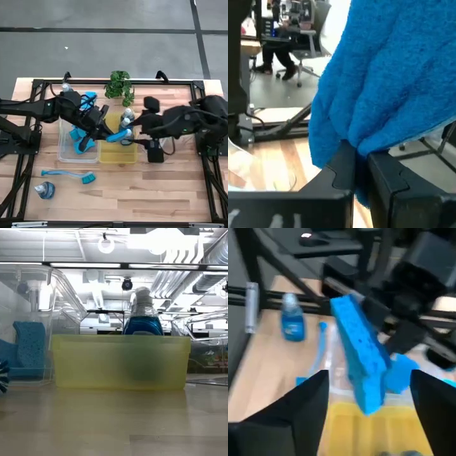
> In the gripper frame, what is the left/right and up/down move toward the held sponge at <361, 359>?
Go 0.6 cm left and 0.5 cm up.
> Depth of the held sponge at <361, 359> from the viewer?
The held sponge at <361, 359> sits about 11.6 cm away.
